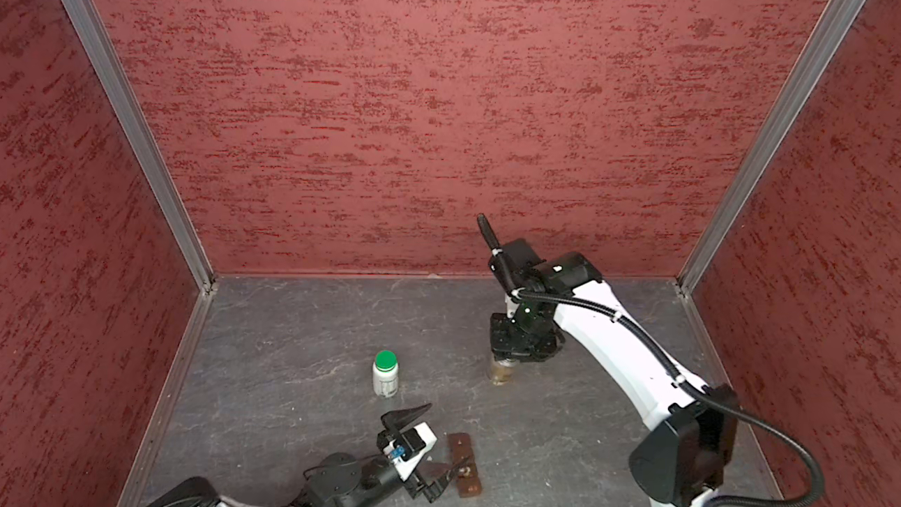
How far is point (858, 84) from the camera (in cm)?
78.4
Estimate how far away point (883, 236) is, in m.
0.741
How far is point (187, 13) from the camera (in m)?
0.817
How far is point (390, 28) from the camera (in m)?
0.824
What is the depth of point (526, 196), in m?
1.079
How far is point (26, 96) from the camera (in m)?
0.715
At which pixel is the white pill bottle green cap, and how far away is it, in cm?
(385, 366), 95.7 cm
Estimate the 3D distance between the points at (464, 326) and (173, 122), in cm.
71.6
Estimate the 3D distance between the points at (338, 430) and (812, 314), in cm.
87.9
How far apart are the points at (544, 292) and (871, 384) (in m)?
0.558
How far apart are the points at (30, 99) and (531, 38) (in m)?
0.762
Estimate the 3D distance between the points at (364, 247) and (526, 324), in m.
0.594
